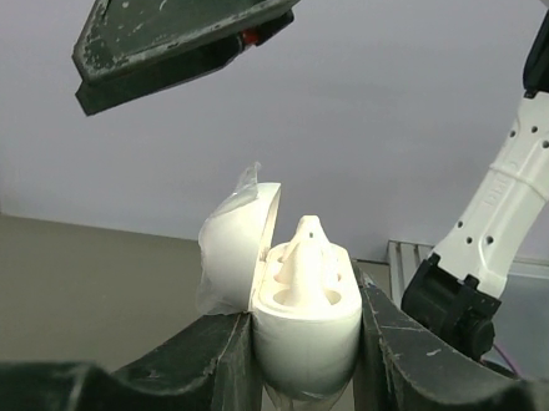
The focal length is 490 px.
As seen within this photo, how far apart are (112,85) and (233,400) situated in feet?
0.720

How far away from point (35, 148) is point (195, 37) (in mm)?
778

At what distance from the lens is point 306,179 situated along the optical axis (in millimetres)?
793

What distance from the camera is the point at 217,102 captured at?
764 millimetres

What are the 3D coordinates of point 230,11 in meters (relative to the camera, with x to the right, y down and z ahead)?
(-0.016, -0.071, 0.181)

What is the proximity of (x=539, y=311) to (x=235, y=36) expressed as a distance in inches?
24.53

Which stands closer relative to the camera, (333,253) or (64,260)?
(333,253)

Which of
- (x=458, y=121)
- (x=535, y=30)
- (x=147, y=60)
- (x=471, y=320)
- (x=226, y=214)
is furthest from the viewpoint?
(x=458, y=121)

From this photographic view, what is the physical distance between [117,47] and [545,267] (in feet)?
2.573

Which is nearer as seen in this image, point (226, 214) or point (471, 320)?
point (226, 214)

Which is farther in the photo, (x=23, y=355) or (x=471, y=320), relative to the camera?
(x=23, y=355)

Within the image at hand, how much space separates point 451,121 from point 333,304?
67.4 cm

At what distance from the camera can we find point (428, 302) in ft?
1.530

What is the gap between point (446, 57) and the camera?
2.228 ft

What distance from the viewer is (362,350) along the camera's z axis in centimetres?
10.3

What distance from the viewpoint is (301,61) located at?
0.717 metres

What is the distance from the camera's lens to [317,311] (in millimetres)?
98

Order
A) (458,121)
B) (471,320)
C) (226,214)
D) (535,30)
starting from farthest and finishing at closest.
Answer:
1. (458,121)
2. (535,30)
3. (471,320)
4. (226,214)

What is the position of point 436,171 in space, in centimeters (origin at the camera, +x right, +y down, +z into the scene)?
(25.4, -5.4, 75.1)

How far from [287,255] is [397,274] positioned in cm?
65.6

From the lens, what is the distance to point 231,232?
0.345ft

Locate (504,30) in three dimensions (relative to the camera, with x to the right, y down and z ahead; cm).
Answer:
(31.5, -24.0, 65.1)

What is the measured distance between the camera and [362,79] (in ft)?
2.335
